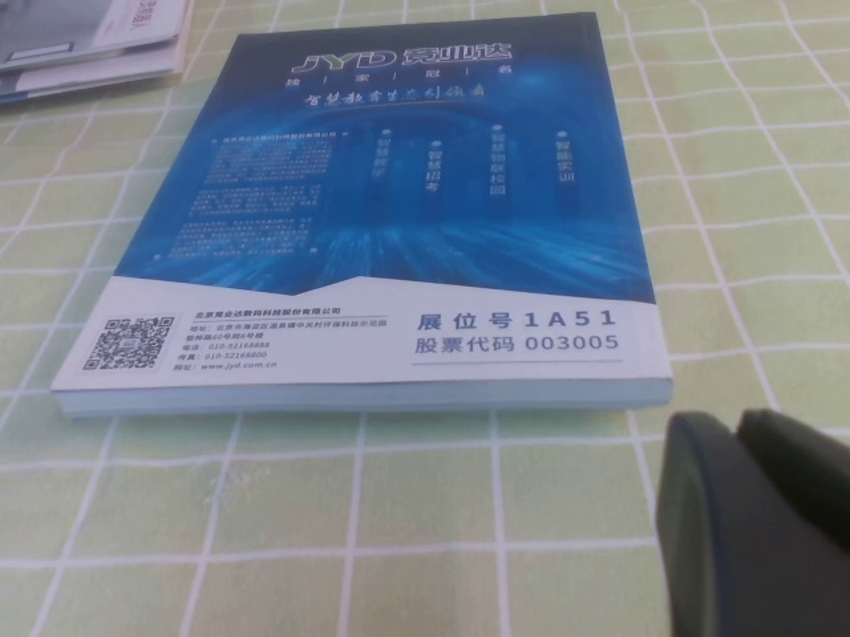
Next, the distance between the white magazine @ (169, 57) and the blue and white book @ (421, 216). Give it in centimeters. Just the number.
27.0

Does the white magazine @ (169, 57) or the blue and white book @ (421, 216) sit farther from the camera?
white magazine

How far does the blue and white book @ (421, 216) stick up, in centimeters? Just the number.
3.3

